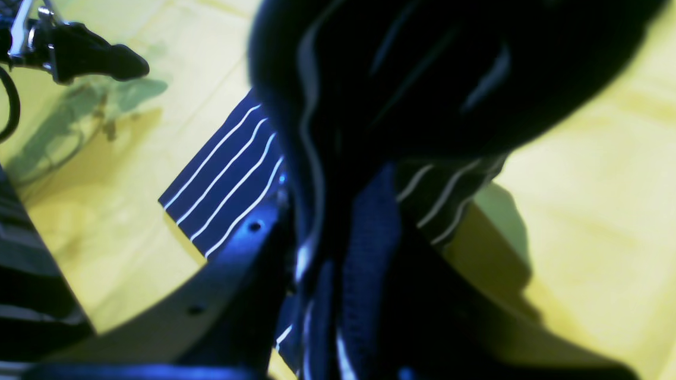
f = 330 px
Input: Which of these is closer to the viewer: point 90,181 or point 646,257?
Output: In this photo, of point 90,181 and point 646,257, the one closer to the camera is point 646,257.
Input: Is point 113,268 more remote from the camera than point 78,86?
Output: no
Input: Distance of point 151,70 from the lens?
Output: Point 151,70 sits 45.9 cm from the camera.
